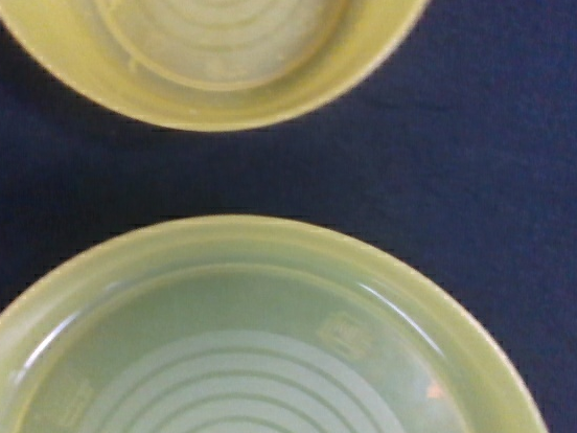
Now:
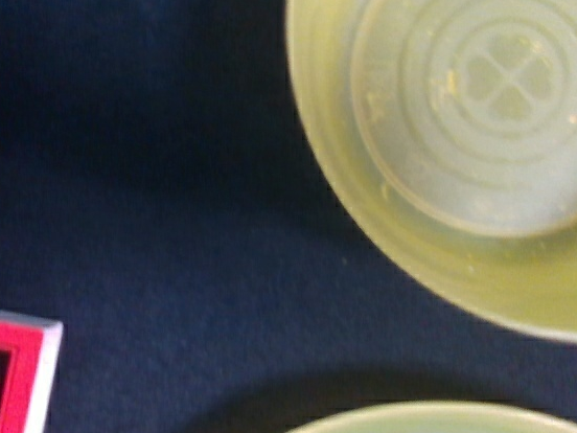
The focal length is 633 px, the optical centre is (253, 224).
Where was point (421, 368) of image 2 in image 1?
[188, 211]
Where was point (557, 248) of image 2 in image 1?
[278, 91]
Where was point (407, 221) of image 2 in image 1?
[154, 88]
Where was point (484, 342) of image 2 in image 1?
[235, 180]
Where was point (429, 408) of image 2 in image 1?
[172, 228]
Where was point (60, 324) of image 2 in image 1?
out of view
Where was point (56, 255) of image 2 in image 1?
out of view
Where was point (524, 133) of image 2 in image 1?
[238, 0]
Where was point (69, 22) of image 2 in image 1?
out of view
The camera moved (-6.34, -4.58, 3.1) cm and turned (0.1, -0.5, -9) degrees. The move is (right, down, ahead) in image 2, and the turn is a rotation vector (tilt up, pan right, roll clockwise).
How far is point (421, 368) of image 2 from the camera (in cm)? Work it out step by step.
Same point in image 1: (188, 211)
Lens distortion: small
Without the rotation = (188, 211) rotated by (-0.1, 0.5, 9) degrees = (196, 203)
Disparity in x = 196 - 421 = -225 px
Pixels from centre = 196 - 253 = -57 px
Depth = (focal length * move right - pixels from centre * move ahead) / disparity = (633 * (-6.34) - (-57) * 3.1) / (-225) = (-4013.22 - (-176.7)) / (-225) = -3836.52 / (-225) = 17.1 cm
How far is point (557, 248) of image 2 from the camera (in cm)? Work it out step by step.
Same point in image 1: (278, 91)
Lens distortion: small
Without the rotation = (278, 91) rotated by (-0.1, 0.5, 9) degrees = (304, 98)
Disparity in x = 304 - 557 = -253 px
Pixels from centre = 304 - 253 = 51 px
Depth = (focal length * move right - pixels from centre * move ahead) / disparity = (633 * (-6.34) - 51 * 3.1) / (-253) = (-4013.22 - 158.1) / (-253) = -4171.32 / (-253) = 16.5 cm
